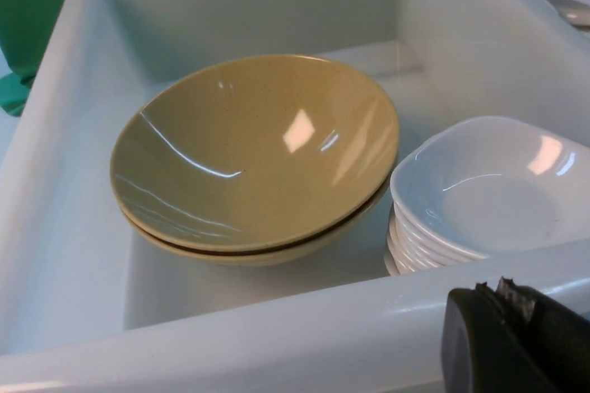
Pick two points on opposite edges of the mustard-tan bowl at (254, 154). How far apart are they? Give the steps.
True size ≈ 21.0 cm
Edges: (110, 174), (398, 133)
Size in the image = √((398 − 110)² + (174 − 133)²) = 291 px
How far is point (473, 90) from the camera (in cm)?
49.2
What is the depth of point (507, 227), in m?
0.32
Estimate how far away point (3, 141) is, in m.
0.62
